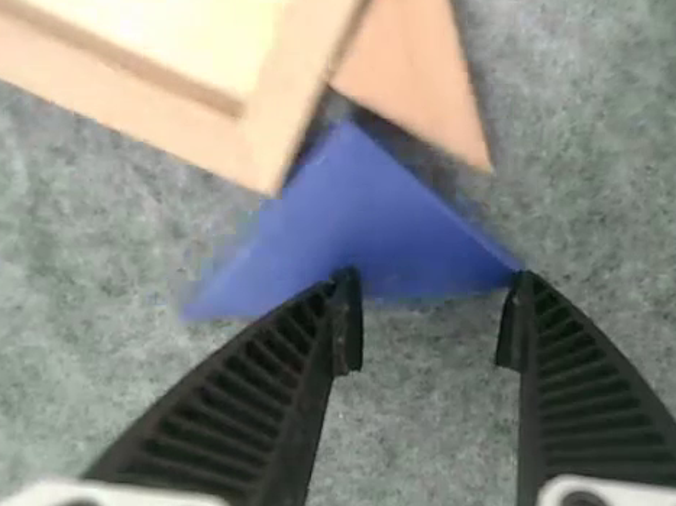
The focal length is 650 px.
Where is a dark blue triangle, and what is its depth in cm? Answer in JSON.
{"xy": [355, 239], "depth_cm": 12.0}
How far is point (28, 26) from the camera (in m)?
0.11
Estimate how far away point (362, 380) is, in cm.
13.1
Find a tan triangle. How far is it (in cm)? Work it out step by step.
Position in the image: (404, 59)
Edge pixels: (336, 71), (459, 39)
Size in pixels = √((459 - 336)² + (71 - 39)²) = 127 px
True size ≈ 2.3 cm
Depth = focal length · true size / size in pixels = 650 · 2.3 / 127 = 11.8 cm
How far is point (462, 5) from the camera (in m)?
0.12
